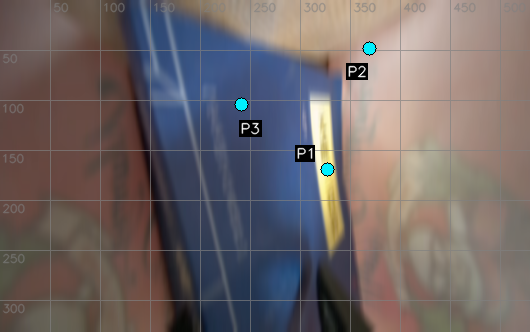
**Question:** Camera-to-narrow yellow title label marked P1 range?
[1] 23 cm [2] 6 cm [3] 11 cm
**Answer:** 3

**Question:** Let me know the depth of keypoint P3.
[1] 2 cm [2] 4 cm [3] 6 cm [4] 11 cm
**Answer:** 3

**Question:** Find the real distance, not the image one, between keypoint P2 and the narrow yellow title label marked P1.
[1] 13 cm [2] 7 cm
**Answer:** 2

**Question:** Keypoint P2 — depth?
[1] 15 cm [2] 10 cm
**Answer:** 2

